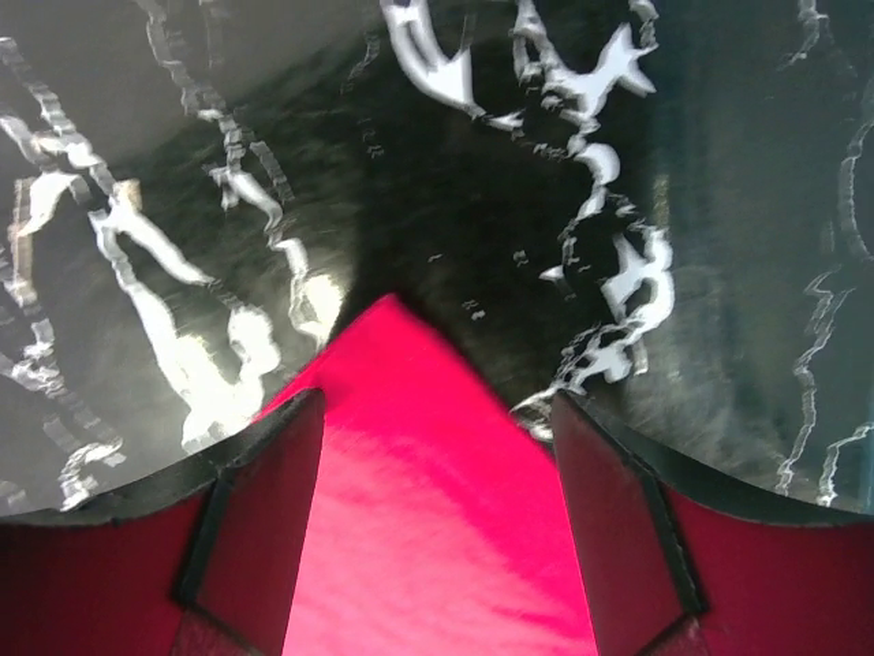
The gap from the gripper tips to the pink cloth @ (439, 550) is around 6.1 centimeters.
